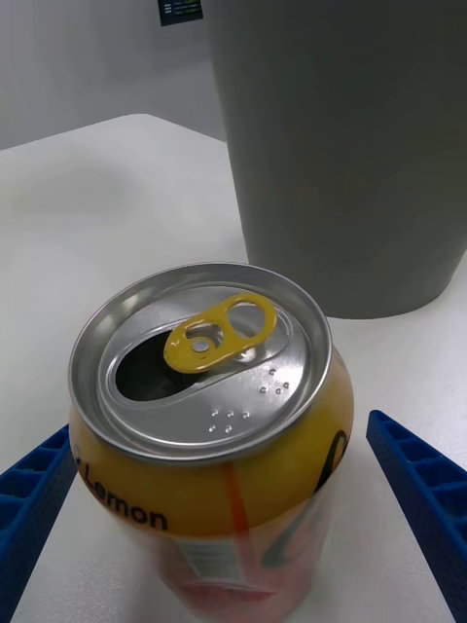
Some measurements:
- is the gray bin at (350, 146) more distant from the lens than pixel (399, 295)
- no
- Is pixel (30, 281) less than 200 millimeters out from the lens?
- no
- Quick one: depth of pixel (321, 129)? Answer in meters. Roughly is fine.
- 0.18 meters
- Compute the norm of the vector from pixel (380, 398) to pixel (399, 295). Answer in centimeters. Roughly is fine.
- 7 centimeters
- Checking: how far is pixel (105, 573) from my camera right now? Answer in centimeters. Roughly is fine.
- 16 centimeters
